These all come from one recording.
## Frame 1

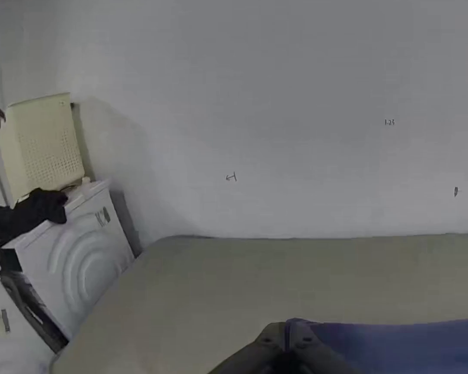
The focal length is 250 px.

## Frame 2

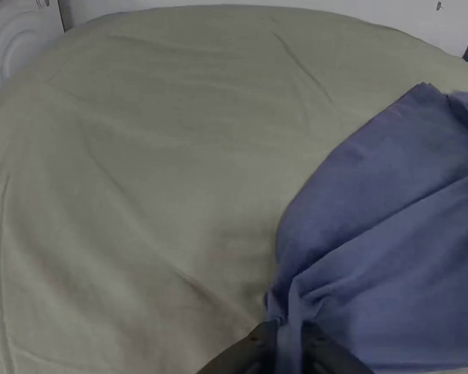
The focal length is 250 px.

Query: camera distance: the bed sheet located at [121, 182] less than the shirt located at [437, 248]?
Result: no
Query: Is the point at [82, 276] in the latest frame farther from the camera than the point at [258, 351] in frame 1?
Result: yes
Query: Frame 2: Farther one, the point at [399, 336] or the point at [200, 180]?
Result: the point at [200, 180]
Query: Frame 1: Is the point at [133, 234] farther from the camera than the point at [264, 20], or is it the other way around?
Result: the point at [133, 234]
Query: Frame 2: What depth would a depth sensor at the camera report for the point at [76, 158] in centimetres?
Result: 21.4cm
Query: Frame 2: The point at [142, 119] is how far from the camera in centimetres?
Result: 24.0cm
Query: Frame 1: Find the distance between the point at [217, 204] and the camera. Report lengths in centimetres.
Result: 111.2cm
